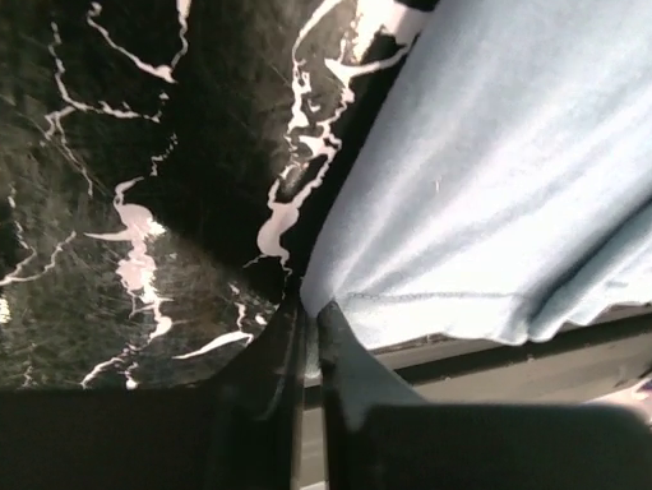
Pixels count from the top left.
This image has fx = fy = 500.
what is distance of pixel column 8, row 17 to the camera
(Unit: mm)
67 millimeters

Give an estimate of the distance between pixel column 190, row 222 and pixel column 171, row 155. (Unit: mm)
20 millimeters

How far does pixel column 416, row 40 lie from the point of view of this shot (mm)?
93 millimeters

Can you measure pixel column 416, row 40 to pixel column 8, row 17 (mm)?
66 millimeters

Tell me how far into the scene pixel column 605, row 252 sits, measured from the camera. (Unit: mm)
192 millimeters

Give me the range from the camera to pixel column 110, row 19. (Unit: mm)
72 millimeters

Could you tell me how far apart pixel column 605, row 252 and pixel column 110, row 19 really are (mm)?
187 millimeters

